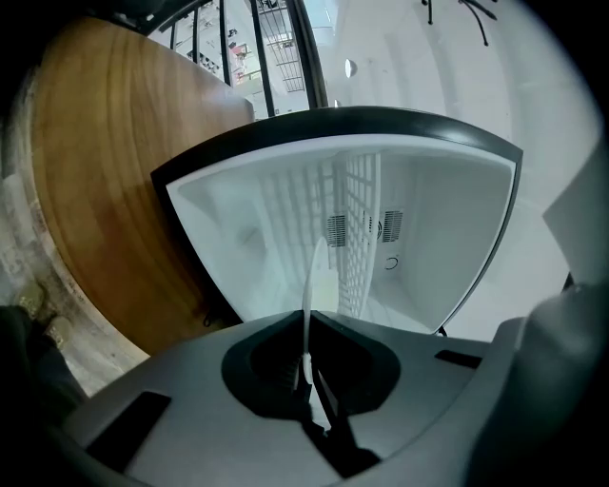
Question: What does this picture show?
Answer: A gripper is held over an open white container with a dark rim, vents and a grid divider inside, next to a wooden surface.

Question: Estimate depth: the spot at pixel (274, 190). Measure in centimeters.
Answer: 29.5 centimeters.

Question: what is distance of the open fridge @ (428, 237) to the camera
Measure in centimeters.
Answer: 26.9 centimeters.

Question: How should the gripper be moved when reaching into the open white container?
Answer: Lower it slowly into the opening, keeping clear of the dark rim and the grid divider.

